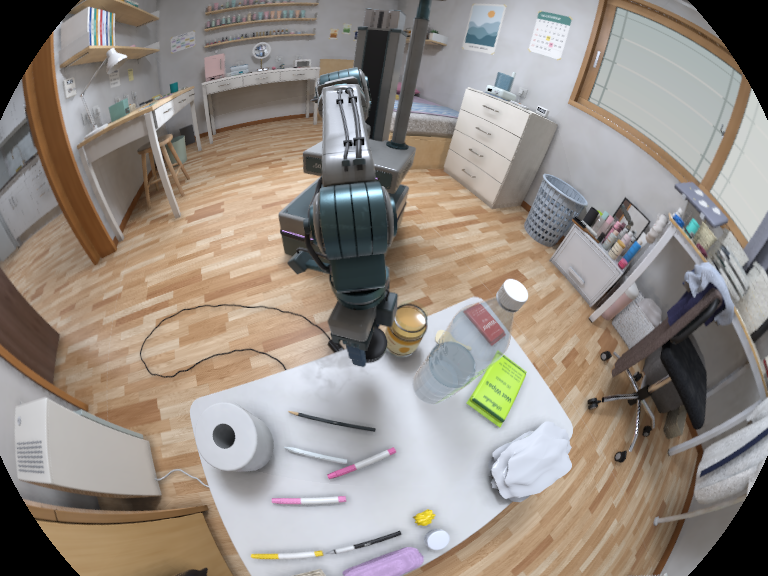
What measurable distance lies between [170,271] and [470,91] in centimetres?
222.0

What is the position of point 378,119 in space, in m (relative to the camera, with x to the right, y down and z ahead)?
(-0.022, -0.660, 0.838)

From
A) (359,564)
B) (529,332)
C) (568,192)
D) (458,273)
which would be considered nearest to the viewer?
(359,564)

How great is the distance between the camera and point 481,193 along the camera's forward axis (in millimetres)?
1703

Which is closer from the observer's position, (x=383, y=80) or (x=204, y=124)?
(x=383, y=80)

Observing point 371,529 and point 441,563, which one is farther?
point 441,563

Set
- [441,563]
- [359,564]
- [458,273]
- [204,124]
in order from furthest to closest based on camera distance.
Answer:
[204,124] → [458,273] → [441,563] → [359,564]

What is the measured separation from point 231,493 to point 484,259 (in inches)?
55.18

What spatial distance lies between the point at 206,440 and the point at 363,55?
46.08 inches

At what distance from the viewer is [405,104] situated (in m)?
0.732

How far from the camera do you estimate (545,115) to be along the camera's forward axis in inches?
47.84

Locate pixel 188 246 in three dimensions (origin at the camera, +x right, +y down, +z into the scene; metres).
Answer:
(-1.046, -0.222, 1.056)

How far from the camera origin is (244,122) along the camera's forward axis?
239.9 cm

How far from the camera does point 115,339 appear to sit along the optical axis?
2.144ft

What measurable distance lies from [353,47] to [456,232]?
3.037m

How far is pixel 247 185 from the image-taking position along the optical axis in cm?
147.6

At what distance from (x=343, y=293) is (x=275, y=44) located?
3.482 m

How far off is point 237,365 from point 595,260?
182.4 centimetres

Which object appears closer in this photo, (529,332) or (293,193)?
(529,332)

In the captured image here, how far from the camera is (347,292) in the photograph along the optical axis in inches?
10.92

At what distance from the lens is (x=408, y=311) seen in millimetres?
511

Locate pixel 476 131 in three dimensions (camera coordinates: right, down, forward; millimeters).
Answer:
(675, -1142, 1512)

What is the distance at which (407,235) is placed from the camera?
131.6 cm
